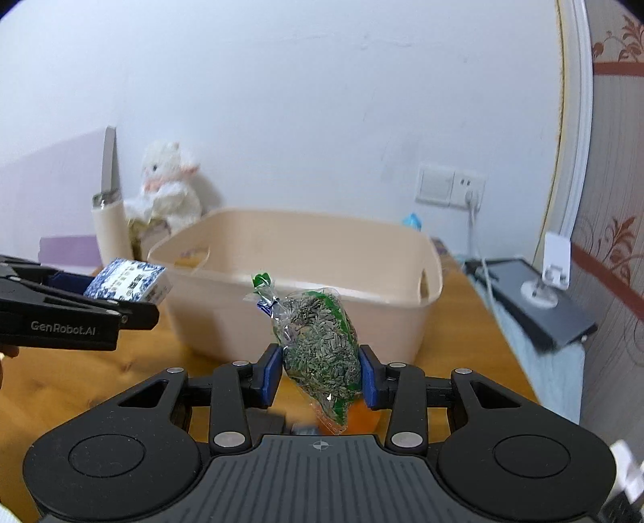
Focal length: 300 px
Distance from camera: which is greater, point (341, 100) or point (256, 334)? Answer in JSON. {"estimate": "point (341, 100)"}
How much distance separates the camera from point (201, 77) (inches)? Answer in JSON. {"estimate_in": 21.3}
From where this photo was taken, how far away is point (339, 320) (inches)? Answer in JSON. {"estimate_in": 5.0}
How much distance lies between point (339, 320) and point (201, 77), point to point (inches)? Answer in JSON. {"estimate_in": 27.9}
Note to self: check how much farther point (544, 172) is from the camera than point (159, 62). (Unit: inches) Answer in JSON. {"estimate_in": 3.4}
What's the distance to point (513, 283) from the camera position (inches)? Answer in JSON. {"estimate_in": 23.3}
What's the distance between point (341, 100) and point (159, 62) (inches)? Answer in JSON. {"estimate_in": 18.6}
